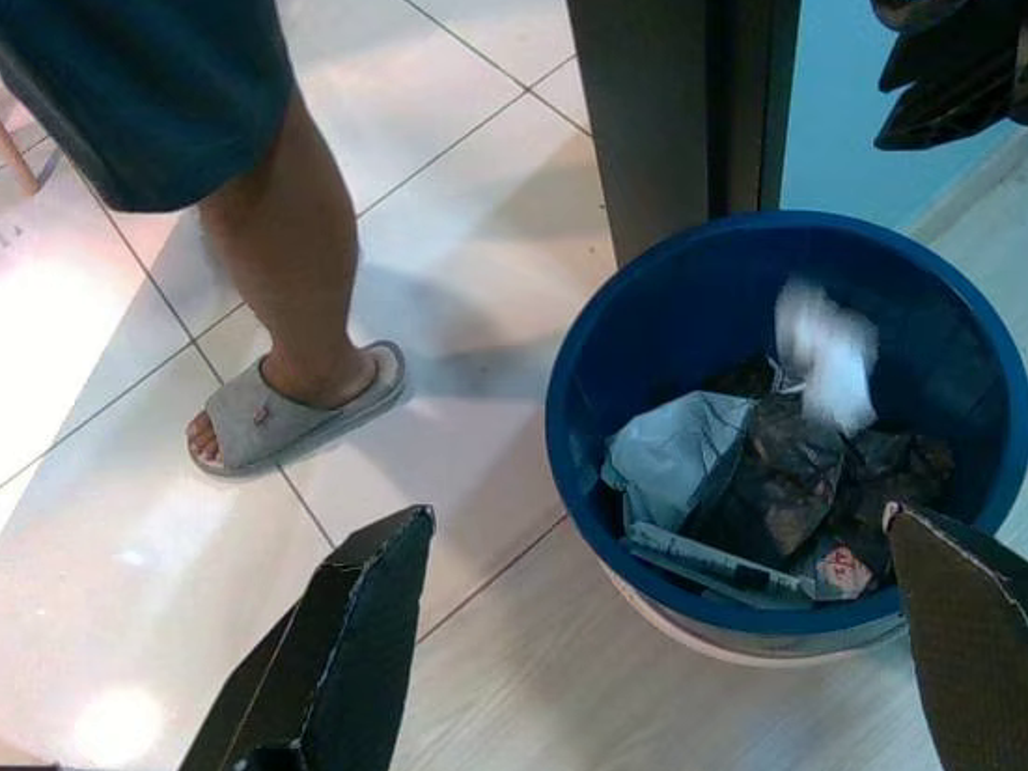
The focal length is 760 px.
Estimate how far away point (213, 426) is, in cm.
80.7
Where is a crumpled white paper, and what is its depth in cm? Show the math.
Pixel: (829, 351)
Edges: (826, 290), (826, 424)
Size in the image = 424 - 290 = 134 px
Physical size ≈ 10.1 cm
Distance = focal length · physical size / size in the image = 760 · 10.1 / 134 = 57.3 cm
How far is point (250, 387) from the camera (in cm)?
79.6
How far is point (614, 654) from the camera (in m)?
0.668
